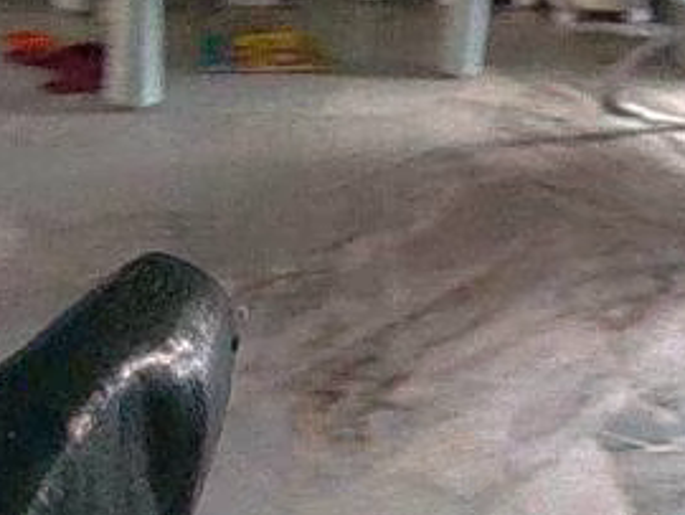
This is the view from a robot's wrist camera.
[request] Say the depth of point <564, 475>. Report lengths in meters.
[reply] 1.139 meters
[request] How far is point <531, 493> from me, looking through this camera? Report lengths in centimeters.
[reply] 111.3 centimeters
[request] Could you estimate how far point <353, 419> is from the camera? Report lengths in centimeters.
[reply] 118.7 centimeters
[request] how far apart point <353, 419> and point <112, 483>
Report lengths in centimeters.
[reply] 112.4 centimeters
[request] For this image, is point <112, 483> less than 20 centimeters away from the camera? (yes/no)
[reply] yes
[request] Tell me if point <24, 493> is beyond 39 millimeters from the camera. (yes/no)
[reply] yes
